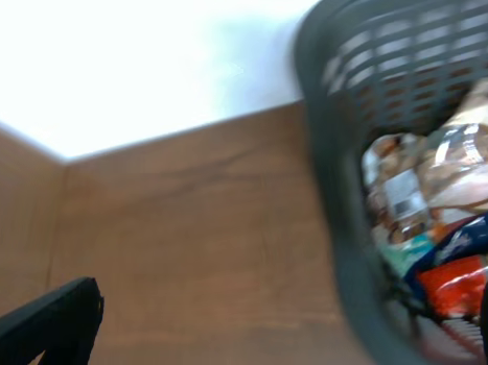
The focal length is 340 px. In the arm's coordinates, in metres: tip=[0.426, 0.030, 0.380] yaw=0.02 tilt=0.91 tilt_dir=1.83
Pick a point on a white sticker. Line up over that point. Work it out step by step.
White sticker: at (408, 203)
Where the gripper would land: (348, 321)
Offset right in the image ≈ 0.081 m
Offset up in the image ≈ 0.118 m
Image right, in the arm's axes = (cos(yaw), sin(yaw)) = (cos(0.02), sin(0.02)) = (1.000, 0.020)
Image up, in the arm's axes = (-sin(yaw), cos(yaw)) = (-0.020, 1.000)
Move = offset right * image right + offset up * image up = 0.081 * (1.000, 0.020) + 0.118 * (-0.020, 1.000) = (0.079, 0.120) m
Target = tip + move = (0.426, 0.030) + (0.079, 0.120) = (0.505, 0.150) m
Length of the move = sqrt(0.079^2 + 0.120^2) = 0.144 m
Lined up to begin with (within 0.02 m)? 0.144 >= 0.02, so no
